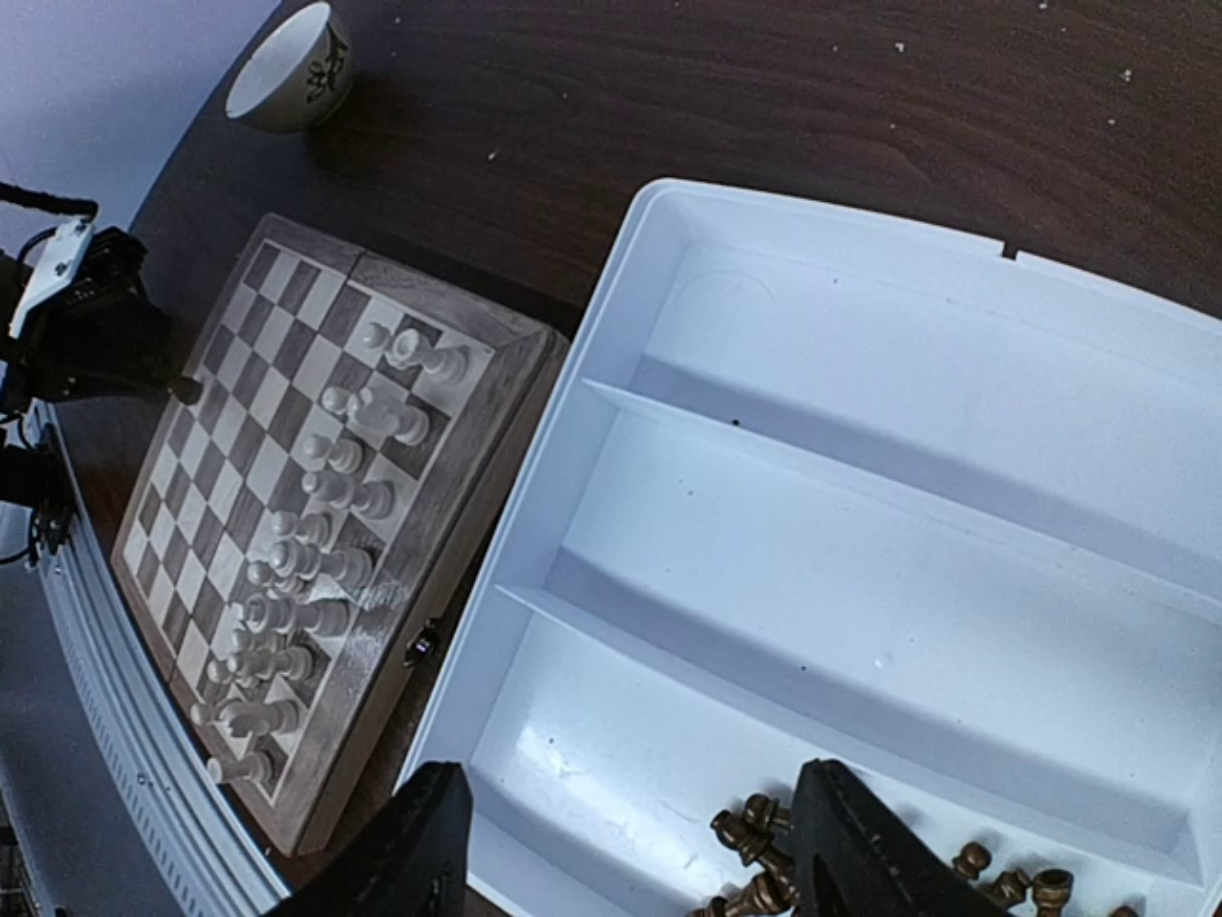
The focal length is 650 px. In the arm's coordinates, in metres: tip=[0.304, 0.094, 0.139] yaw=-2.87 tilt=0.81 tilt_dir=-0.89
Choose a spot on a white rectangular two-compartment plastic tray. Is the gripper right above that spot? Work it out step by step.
White rectangular two-compartment plastic tray: at (940, 449)
Where the gripper would land: (766, 724)
Offset right in the picture ≈ 0.064 m
Offset up in the picture ≈ 0.086 m
Picture right, in the arm's axes = (cos(yaw), sin(yaw)) = (cos(-2.87), sin(-2.87)) = (-0.963, -0.268)
Picture up, in the arm's axes = (-sin(yaw), cos(yaw)) = (0.268, -0.963)
Move = offset right · picture right + offset up · picture up = 0.064 · (-0.963, -0.268) + 0.086 · (0.268, -0.963) = (-0.039, -0.100) m
Goal = tip + move = (0.304, 0.094) + (-0.039, -0.100) = (0.265, -0.006) m
Distance to move = √((-0.039)² + (-0.100)²) = 0.107 m
Lined up (within 0.02 m)? 0.107 ≥ 0.02, so no
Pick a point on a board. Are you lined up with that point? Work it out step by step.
Board: at (226, 463)
Where the gripper would land: (766, 724)
Offset right in the picture ≈ -0.293 m
Offset up in the picture ≈ 0.124 m
Picture right, in the arm's axes = (cos(yaw), sin(yaw)) = (cos(-2.87), sin(-2.87)) = (-0.963, -0.268)
Picture up, in the arm's axes = (-sin(yaw), cos(yaw)) = (0.268, -0.963)
Move = offset right · picture right + offset up · picture up = -0.293 · (-0.963, -0.268) + 0.124 · (0.268, -0.963) = (0.315, -0.041) m
Goal = tip + move = (0.304, 0.094) + (0.315, -0.041) = (0.619, 0.053) m
Distance to move = √(0.315² + (-0.041)²) = 0.318 m
Lined up (within 0.02 m)? 0.318 ≥ 0.02, so no
